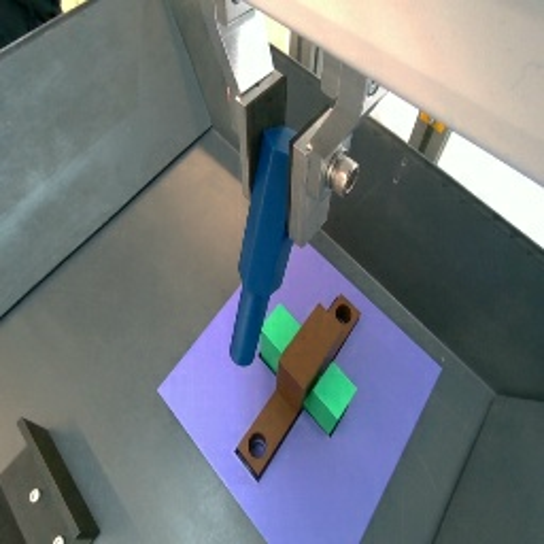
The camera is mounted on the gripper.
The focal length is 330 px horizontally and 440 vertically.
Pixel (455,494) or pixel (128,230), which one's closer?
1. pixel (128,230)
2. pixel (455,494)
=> 2
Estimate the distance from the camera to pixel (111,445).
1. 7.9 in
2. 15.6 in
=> 2
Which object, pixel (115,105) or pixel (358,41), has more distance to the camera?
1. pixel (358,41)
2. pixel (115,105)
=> 2
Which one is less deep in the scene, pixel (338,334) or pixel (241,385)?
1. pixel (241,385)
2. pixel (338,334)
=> 2
